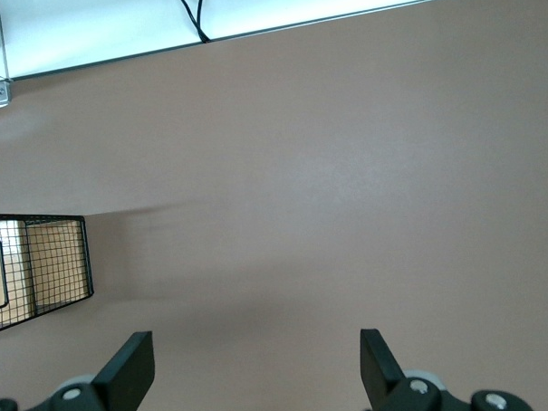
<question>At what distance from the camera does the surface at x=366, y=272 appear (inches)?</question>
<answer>The surface at x=366, y=272 sits about 25.0 in away.</answer>
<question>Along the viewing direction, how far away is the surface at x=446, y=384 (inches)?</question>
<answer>Around 24.3 in.</answer>
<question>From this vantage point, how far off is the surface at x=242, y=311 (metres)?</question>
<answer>It's 0.656 m away.</answer>
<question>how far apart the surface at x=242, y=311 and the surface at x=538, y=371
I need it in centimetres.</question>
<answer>Around 53.7 cm, point to point.</answer>
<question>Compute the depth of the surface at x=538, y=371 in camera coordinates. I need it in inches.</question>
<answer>Estimated at 23.7 in.</answer>
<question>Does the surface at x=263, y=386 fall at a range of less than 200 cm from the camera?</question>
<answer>yes</answer>
